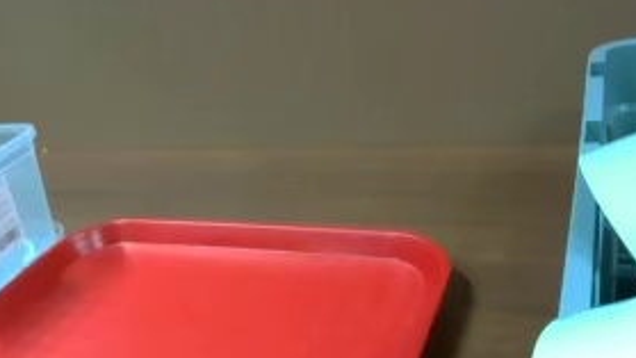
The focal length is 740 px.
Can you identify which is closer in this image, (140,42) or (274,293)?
(274,293)

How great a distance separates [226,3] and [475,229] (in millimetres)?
302

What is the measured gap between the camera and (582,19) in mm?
572

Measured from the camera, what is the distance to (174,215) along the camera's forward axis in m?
0.605

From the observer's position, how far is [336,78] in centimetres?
65.7

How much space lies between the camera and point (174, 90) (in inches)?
28.33

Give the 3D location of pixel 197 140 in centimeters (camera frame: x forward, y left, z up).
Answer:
(73.5, 12.2, 3.9)

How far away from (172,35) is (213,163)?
0.127 meters

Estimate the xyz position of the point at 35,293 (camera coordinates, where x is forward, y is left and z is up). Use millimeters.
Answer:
(514, 206, -83)

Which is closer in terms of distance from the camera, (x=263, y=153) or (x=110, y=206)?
(x=110, y=206)

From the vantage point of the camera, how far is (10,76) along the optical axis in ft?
2.575

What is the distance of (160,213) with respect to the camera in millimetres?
613

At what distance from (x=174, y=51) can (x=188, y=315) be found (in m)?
0.321

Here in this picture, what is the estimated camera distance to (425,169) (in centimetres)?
60.8

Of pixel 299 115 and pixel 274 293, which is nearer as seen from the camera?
pixel 274 293

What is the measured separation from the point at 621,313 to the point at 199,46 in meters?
0.533

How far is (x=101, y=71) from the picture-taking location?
739mm

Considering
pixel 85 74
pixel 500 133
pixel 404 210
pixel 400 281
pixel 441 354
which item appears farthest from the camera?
pixel 85 74

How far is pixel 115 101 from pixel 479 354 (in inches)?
19.27

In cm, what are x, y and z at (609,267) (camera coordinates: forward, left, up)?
(31.7, -11.6, -3.6)

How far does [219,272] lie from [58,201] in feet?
0.798

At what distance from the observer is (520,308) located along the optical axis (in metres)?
0.430

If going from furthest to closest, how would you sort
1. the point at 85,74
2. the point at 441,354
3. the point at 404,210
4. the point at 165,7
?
1. the point at 85,74
2. the point at 165,7
3. the point at 404,210
4. the point at 441,354
